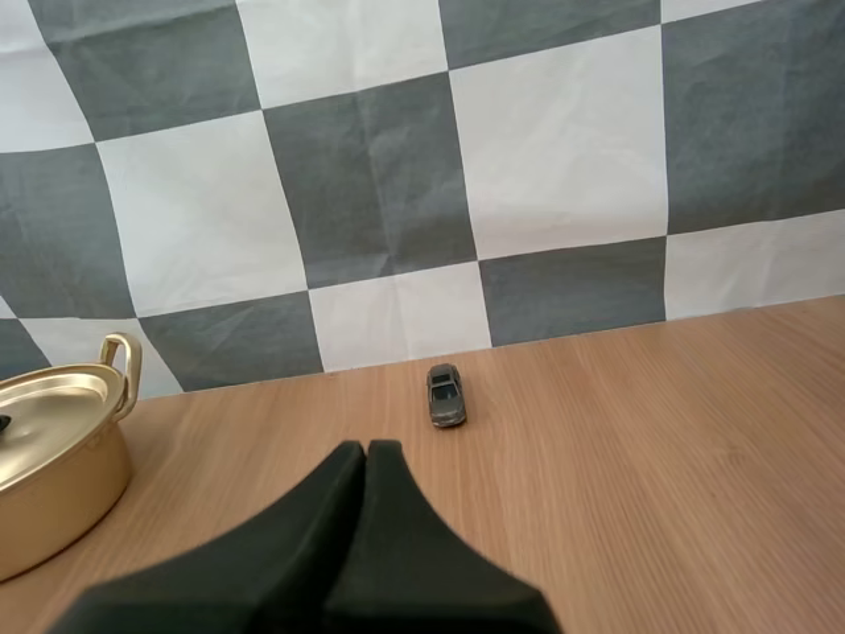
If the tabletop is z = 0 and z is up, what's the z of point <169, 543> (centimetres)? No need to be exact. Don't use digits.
Zero centimetres
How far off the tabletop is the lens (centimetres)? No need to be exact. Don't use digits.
Twenty-three centimetres
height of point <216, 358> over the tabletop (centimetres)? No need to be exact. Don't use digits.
Three centimetres
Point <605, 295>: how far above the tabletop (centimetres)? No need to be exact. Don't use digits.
Three centimetres
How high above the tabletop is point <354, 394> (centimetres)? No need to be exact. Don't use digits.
Zero centimetres
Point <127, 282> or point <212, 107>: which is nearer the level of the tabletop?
Point <127, 282>
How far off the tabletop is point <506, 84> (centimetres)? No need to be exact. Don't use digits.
Twenty-one centimetres
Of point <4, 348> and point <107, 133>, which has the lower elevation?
Point <4, 348>
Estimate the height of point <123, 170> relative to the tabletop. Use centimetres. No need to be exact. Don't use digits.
Twenty centimetres
